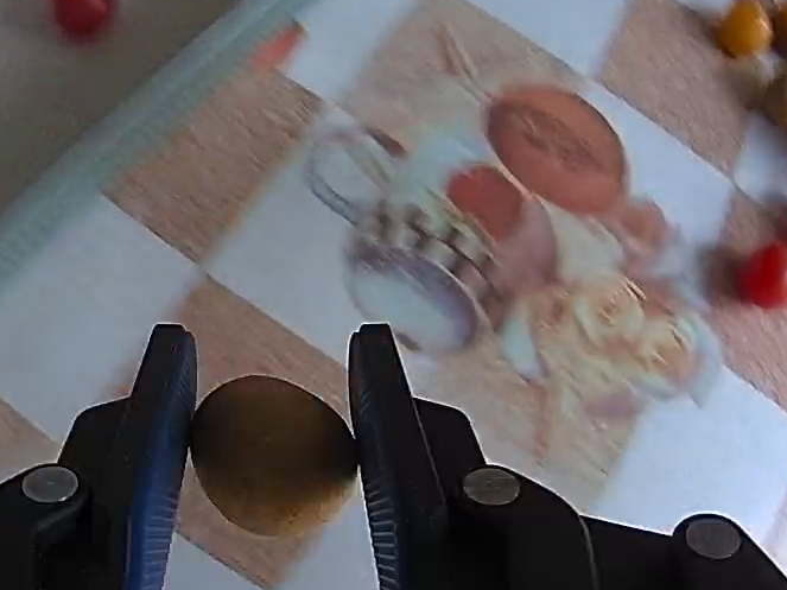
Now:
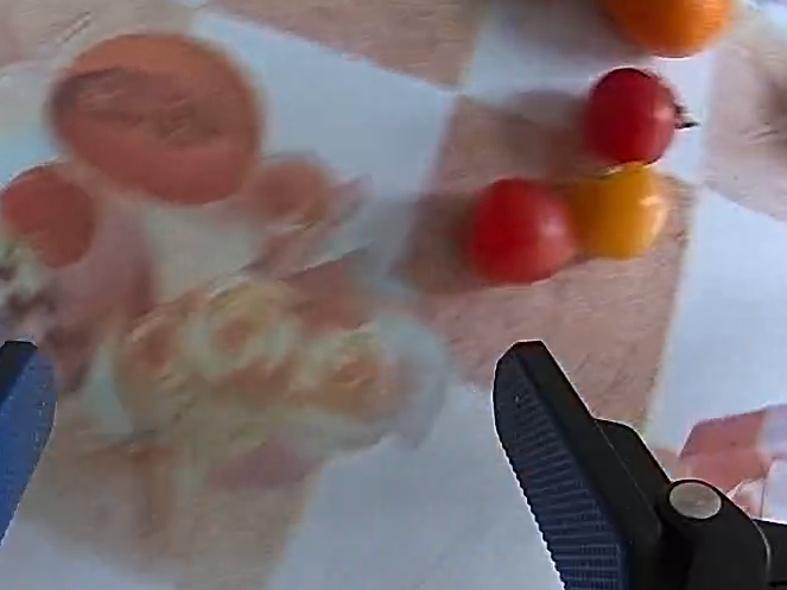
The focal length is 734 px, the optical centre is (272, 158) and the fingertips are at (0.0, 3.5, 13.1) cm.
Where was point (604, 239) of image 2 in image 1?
out of view
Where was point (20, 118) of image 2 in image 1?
[460, 122]
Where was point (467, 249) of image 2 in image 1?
[739, 283]
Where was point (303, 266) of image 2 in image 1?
[645, 274]
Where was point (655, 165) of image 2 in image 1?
out of view
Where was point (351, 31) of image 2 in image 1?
[678, 123]
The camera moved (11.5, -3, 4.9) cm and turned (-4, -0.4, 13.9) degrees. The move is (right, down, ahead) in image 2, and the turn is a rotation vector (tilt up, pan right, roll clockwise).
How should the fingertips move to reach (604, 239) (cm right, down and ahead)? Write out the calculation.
In image 1: out of view, so can't triangulate
Depth by eye: about 14.2 cm
Right of the camera: about 7.0 cm
Down from the camera: about 1.7 cm
From the fingertips = (right, down, depth) - fingertips = (7.0, 1.7, 14.2) - (0.0, 3.5, 13.1) = (7.0, -1.8, 1.1) cm
Between the fingers? no
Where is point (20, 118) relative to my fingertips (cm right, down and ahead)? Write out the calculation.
In image 1: (460, 122)
Lens distortion: small
Corrected for the turn = (460, 122) rotated by (4, 0.4, -13.9) degrees = (446, 25)
Shift in x = 446 - 20 = 426 px
Pixels from centre = 446 - 272 = 174 px
Depth = (focal length * move right - pixels from centre * move ahead) / shift = (734 * 11.5 - 174 * 4.9) / 426 = (8441 - 852.6) / 426 = 7588.4 / 426 = 17.8 cm
Right of the camera: about -6.4 cm
Down from the camera: about -1.0 cm
From the fingertips = (right, down, depth) - fingertips = (-6.4, -1.0, 17.8) - (0.0, 3.5, 13.1) = (-6.4, -4.5, 4.7) cm
Between the fingers? no
